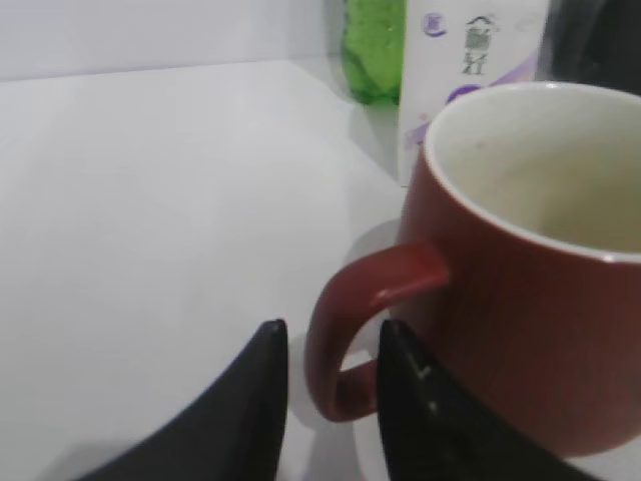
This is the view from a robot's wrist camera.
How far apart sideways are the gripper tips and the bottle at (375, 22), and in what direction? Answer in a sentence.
To line the gripper up with the bottle at (375, 22), it needs to move 28 mm right.
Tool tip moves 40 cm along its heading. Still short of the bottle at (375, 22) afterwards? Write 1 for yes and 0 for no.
0
